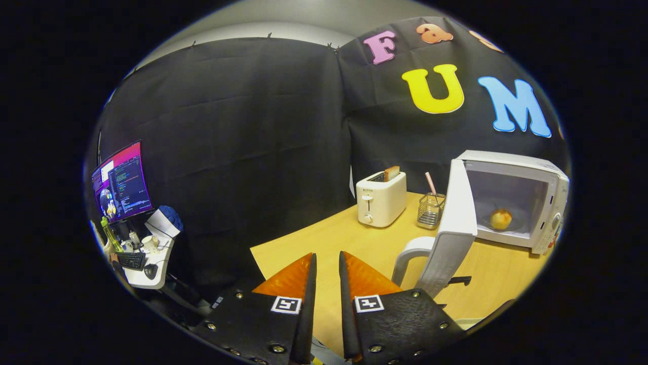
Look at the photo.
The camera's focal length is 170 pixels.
Along the camera's viewing axis, the point at [308, 185] is 91.8 centimetres out.
Between the point at [237, 215] and the point at [392, 221], the object deeper in the scene is the point at [237, 215].
In the depth comparison of the point at [364, 241] and the point at [232, 261], the closer one is the point at [364, 241].
The point at [232, 276] has a depth from the camera of 71.7 centimetres.
The camera sees the point at [243, 154] at a depth of 69.4 centimetres.
The point at [308, 185] and the point at [243, 154] sit about 39.9 centimetres from each other.
